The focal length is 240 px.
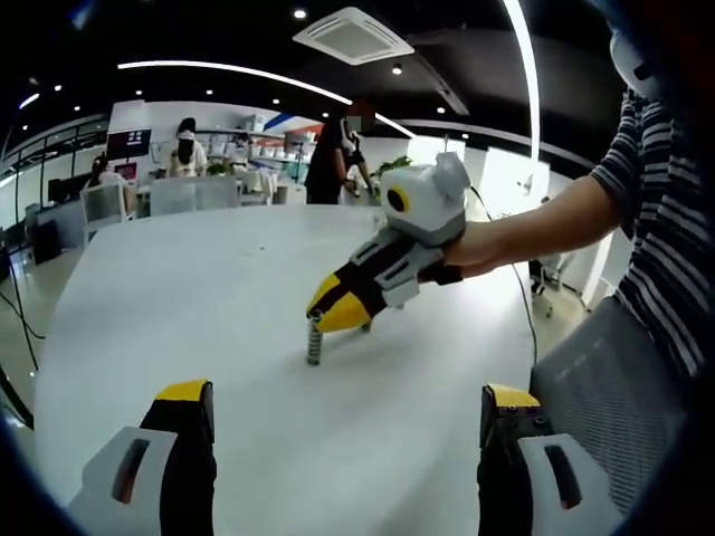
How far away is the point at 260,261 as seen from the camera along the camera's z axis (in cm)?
46.1

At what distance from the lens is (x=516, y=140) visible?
3409mm

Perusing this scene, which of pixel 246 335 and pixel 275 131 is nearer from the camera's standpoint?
pixel 246 335

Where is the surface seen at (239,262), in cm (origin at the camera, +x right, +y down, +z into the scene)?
(-22.9, -2.9, 43.8)

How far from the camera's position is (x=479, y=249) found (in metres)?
0.212

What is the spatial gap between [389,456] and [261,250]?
1.592 feet

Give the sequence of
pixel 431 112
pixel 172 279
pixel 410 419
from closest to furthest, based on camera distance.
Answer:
pixel 410 419, pixel 172 279, pixel 431 112

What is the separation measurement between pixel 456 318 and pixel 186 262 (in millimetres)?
527

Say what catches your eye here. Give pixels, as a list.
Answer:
- striped sleeve [618, 173]

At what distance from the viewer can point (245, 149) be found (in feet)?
12.637

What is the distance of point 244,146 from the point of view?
12.752 ft

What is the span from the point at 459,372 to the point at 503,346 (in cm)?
12.3

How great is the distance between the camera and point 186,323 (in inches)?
9.63

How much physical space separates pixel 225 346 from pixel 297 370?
0.089 metres

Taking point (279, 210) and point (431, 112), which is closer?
point (279, 210)

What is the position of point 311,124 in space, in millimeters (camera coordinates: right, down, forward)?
(-1013, -3658, 4750)

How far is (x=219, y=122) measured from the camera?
3694mm

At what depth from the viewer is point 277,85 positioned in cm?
370.2
